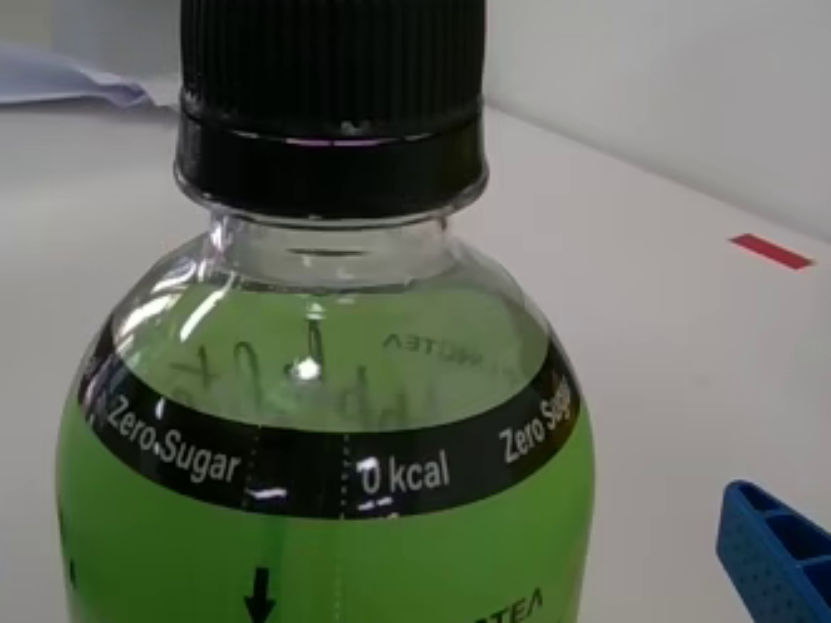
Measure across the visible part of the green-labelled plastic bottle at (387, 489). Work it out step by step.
Real span ≈ 5.7 cm
Edge pixels: (56, 489), (593, 489)
Span in pixels = 593 - 56 = 537 px
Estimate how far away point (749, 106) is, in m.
0.607
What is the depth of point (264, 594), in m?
0.090
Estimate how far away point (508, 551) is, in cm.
9.4
